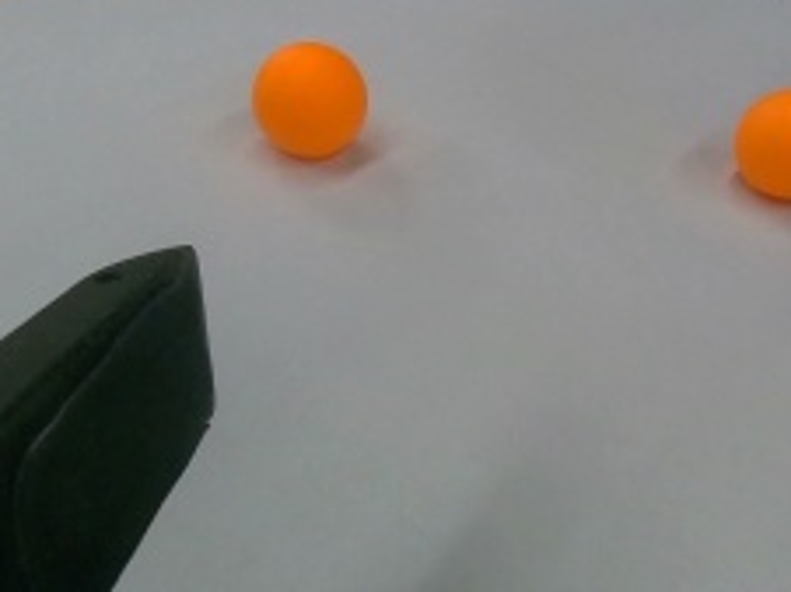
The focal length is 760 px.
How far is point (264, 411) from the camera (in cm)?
18.5
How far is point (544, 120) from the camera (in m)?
0.318
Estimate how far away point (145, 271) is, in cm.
7.8
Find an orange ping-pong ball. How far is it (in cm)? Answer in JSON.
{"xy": [309, 96], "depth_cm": 25.5}
